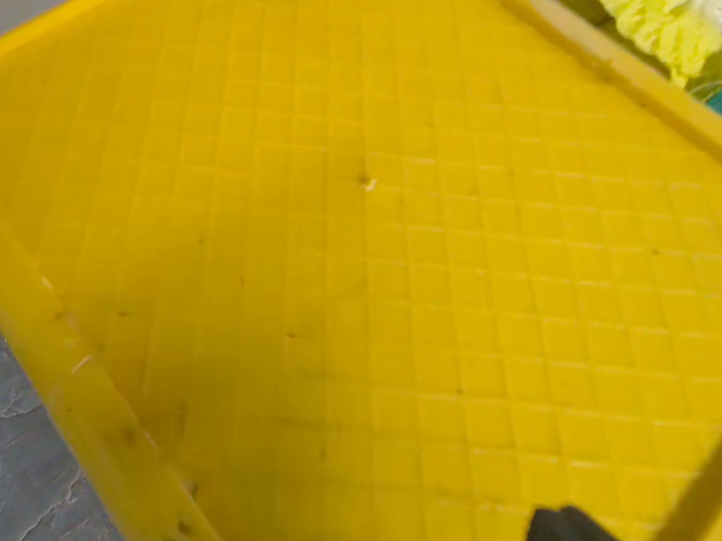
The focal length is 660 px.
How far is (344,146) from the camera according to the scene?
7.09 inches

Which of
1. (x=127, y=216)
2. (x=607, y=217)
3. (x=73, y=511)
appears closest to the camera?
(x=127, y=216)

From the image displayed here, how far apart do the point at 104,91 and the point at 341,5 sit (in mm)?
79

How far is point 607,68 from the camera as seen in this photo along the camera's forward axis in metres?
0.21

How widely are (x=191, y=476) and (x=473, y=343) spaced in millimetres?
70

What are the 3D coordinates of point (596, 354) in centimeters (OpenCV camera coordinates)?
(5.1, 1.6, 17.0)

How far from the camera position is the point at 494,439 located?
0.16 m

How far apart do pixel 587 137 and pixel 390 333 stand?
0.270 feet

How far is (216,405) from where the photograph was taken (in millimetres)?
144

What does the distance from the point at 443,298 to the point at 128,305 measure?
0.244ft

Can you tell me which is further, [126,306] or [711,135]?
[711,135]

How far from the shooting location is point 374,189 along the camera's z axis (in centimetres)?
17.6

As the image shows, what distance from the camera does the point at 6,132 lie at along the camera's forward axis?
15.7 cm

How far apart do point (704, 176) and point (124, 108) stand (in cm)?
15.7

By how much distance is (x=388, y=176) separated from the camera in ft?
0.59

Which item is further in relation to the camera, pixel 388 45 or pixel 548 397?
pixel 388 45

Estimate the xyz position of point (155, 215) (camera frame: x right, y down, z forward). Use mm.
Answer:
(-51, -13, 158)

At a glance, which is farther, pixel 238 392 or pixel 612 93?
pixel 612 93

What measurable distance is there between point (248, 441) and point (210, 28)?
0.366 ft

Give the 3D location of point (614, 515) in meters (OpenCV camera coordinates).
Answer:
(0.048, 0.044, 0.155)

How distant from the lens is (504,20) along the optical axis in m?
0.21

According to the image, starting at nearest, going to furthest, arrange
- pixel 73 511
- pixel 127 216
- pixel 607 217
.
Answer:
pixel 127 216 < pixel 607 217 < pixel 73 511

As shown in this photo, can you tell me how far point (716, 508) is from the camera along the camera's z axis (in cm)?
16.0
